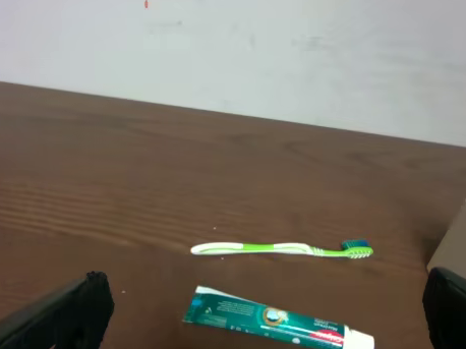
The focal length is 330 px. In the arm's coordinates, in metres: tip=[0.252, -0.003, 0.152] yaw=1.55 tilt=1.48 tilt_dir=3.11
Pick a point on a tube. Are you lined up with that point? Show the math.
Tube: pixel (220, 310)
Spot straight below the gripper: below the picture
Offset right in the picture: about -0.007 m
Offset up in the picture: about 0.100 m
Picture right, in the arm's axes = (cos(yaw), sin(yaw)) = (cos(1.55), sin(1.55)) = (0.021, 1.000)
Picture up, in the arm's axes = (-sin(yaw), cos(yaw)) = (-1.000, 0.021)
Move = offset right * picture right + offset up * picture up = -0.007 * (0.021, 1.000) + 0.100 * (-1.000, 0.021) = (-0.100, -0.005) m
Goal = tip + move = (0.252, -0.003) + (-0.100, -0.005) = (0.152, -0.008) m
Distance to move = sqrt((-0.100)^2 + (-0.005)^2) = 0.100 m
Lined up (within 0.02 m)? 0.100 >= 0.02, so no
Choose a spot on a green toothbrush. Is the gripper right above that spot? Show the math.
Green toothbrush: pixel (357, 249)
Spot straight below the gripper: below the picture
Offset right in the picture: about 0.129 m
Offset up in the picture: about 0.191 m
Picture right, in the arm's axes = (cos(yaw), sin(yaw)) = (cos(1.55), sin(1.55)) = (0.021, 1.000)
Picture up, in the arm's axes = (-sin(yaw), cos(yaw)) = (-1.000, 0.021)
Move = offset right * picture right + offset up * picture up = 0.129 * (0.021, 1.000) + 0.191 * (-1.000, 0.021) = (-0.188, 0.133) m
Goal = tip + move = (0.252, -0.003) + (-0.188, 0.133) = (0.064, 0.130) m
Distance to move = sqrt((-0.188)^2 + 0.133^2) = 0.230 m
Lined up (within 0.02 m)? 0.230 >= 0.02, so no
